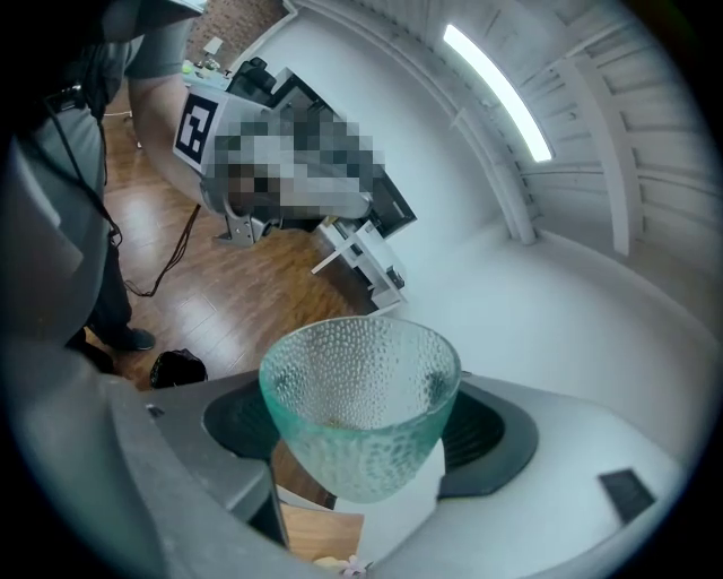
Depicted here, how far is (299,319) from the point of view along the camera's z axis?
4.875 ft

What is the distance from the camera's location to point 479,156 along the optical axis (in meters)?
1.406

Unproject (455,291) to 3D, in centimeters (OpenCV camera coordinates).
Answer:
(111.9, 10.9, 187.8)

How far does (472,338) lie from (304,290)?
1.644 metres

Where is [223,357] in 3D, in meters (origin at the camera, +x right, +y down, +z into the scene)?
(-0.849, 0.465, 0.824)

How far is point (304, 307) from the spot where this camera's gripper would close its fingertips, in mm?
1620

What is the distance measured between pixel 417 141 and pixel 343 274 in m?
2.186

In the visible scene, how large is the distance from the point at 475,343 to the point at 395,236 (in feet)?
6.011

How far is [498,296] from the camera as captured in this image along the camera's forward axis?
1.341 m

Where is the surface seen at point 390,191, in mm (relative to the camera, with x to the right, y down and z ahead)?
(457, -1448, 2531)

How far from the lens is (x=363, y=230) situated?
1918 millimetres

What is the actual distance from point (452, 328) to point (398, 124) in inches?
104.54

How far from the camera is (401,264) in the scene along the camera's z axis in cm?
263.6

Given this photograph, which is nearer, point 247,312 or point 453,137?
point 247,312

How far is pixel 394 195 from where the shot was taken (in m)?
2.474

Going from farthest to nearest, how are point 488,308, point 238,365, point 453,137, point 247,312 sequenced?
point 453,137 → point 488,308 → point 247,312 → point 238,365

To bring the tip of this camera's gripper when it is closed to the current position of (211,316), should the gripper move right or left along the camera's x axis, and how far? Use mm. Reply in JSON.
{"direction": "left", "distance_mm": 964}

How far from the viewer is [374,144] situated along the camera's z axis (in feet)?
6.622

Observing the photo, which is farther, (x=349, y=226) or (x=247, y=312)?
(x=349, y=226)

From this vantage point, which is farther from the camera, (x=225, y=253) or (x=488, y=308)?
(x=488, y=308)

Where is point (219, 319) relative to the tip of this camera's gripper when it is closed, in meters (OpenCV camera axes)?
(-0.927, 0.194, 0.812)

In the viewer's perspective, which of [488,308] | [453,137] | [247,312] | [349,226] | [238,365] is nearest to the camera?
[238,365]

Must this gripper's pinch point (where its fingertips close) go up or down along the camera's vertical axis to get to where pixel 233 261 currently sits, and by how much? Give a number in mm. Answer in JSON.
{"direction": "up", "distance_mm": 218}

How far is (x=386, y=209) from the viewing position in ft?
9.307

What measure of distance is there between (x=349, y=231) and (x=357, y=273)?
0.791m

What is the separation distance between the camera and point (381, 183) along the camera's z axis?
263.4 cm

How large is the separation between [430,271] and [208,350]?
252.3cm
